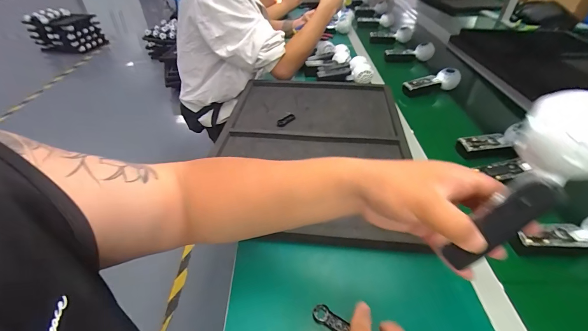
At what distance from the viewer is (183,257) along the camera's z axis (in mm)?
1260

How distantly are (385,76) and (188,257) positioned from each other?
1.141 metres

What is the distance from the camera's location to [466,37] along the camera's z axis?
119.1cm

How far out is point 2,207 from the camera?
17.8 cm

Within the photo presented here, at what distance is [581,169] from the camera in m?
0.212

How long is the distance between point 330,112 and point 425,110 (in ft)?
1.127

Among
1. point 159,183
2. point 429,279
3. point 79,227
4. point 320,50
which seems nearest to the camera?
point 79,227

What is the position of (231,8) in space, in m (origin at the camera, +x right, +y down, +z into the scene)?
(-0.172, -0.430, 0.770)

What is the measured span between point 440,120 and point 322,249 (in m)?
0.683

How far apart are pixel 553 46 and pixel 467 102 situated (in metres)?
0.577

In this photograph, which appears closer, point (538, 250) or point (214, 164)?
point (214, 164)

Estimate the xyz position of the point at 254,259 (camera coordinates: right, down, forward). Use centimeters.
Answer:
(-6.2, 14.6, 43.4)

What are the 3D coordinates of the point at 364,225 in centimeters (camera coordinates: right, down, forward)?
(11.5, 9.8, 45.8)

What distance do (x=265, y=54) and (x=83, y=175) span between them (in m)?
0.665

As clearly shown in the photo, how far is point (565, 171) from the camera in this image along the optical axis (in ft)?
0.716

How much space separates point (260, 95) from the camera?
83.7 cm

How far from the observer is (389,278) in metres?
0.417

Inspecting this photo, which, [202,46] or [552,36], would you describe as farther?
[552,36]

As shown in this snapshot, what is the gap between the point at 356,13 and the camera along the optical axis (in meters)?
1.520

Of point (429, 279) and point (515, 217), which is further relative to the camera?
point (429, 279)

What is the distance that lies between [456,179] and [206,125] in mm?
951

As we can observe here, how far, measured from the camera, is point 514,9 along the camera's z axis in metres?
1.460

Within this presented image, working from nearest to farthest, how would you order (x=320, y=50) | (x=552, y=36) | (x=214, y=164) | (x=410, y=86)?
1. (x=214, y=164)
2. (x=410, y=86)
3. (x=320, y=50)
4. (x=552, y=36)
